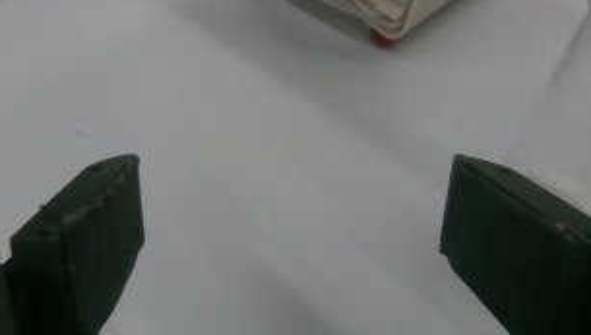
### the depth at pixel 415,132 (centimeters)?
Looks like 20.4 cm.

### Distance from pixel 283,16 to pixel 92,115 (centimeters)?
roughly 12.7 cm

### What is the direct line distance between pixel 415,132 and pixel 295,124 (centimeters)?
That's roughly 5.7 cm.

